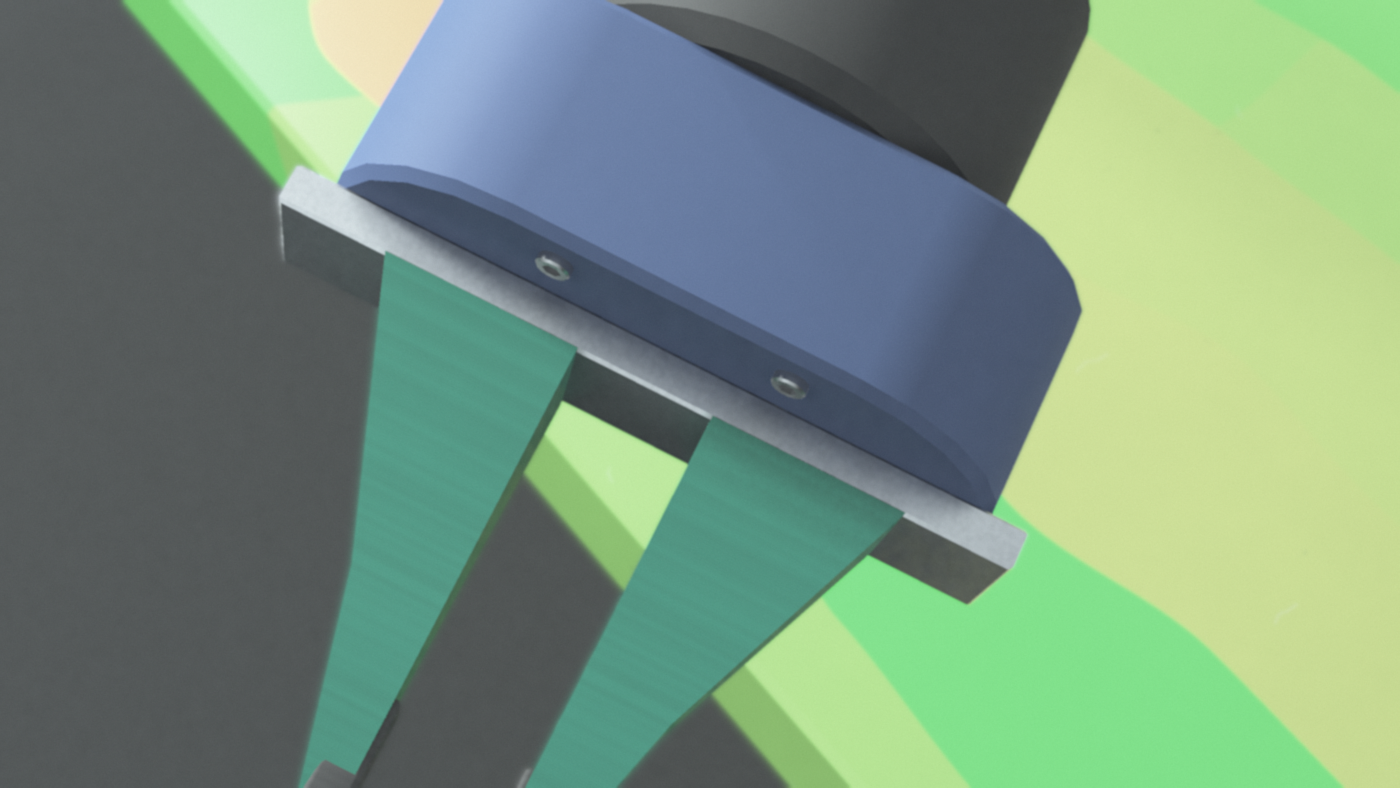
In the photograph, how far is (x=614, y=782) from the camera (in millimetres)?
300

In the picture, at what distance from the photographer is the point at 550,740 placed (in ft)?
0.984

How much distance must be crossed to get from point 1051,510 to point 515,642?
83.7 cm

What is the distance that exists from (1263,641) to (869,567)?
8.2 centimetres

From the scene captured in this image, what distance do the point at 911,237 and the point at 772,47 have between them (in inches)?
1.20

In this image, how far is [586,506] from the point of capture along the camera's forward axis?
51.4 cm

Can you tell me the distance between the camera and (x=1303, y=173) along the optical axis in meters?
0.563

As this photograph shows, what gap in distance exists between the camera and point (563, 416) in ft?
1.689

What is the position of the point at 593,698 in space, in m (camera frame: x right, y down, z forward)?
(-0.014, 0.039, 0.302)

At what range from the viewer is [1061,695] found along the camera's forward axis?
47.3 centimetres

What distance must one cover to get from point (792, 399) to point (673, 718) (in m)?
0.044

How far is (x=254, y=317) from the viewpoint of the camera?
1.454 metres

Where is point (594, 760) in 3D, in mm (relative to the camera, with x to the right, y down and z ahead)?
(-13, 47, 300)

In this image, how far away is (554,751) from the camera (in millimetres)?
300

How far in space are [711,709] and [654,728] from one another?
99.3cm

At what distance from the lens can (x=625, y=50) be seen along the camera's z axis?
306mm

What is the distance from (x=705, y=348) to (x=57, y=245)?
125.4cm

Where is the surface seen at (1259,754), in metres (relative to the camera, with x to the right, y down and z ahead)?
(0.111, 0.071, 0.465)
